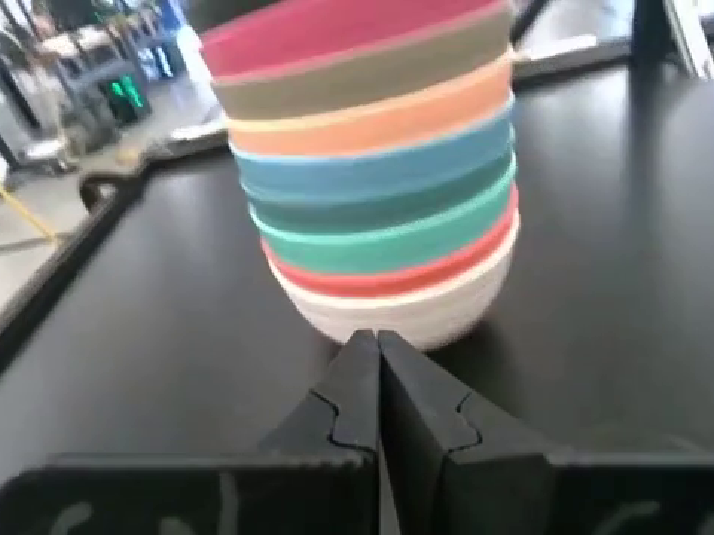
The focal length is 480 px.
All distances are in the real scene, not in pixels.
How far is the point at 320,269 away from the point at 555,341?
152mm

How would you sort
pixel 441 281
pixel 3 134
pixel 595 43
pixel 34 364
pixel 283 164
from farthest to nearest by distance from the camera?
pixel 3 134
pixel 595 43
pixel 34 364
pixel 441 281
pixel 283 164

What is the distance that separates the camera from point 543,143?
0.508 metres

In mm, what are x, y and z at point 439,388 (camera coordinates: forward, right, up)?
(77, 13, -19)

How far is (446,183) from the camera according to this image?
21.4 cm

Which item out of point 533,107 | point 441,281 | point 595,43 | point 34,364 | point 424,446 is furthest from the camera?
point 595,43

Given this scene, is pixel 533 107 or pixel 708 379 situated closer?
pixel 708 379

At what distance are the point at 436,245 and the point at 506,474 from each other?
0.187 meters

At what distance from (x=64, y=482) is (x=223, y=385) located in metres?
0.296

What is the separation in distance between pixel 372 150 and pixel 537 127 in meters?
0.411

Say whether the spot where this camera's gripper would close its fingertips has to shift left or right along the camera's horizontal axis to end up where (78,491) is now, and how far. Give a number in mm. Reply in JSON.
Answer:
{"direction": "left", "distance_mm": 25}

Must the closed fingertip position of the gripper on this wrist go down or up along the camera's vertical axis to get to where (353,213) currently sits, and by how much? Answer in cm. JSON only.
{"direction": "up", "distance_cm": 4.4}

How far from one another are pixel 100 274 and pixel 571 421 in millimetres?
446

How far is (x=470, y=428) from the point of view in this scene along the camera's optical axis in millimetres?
64

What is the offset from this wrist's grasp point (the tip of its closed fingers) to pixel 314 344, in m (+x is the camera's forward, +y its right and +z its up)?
(0.221, -0.034, -0.033)

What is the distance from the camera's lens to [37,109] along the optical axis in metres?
4.095

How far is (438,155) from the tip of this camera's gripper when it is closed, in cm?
12.1

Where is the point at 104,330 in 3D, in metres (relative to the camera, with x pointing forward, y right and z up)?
(0.396, -0.214, -0.054)

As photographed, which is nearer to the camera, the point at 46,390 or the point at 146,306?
the point at 46,390

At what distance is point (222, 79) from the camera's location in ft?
0.666

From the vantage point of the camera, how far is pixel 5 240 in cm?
293.3

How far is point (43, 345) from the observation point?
39.8 cm

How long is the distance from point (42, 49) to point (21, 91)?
439 millimetres

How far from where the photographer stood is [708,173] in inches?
15.71

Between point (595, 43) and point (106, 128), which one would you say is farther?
point (106, 128)

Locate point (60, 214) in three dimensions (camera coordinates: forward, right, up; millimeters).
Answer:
(3097, -1981, 353)

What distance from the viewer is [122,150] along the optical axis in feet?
13.088
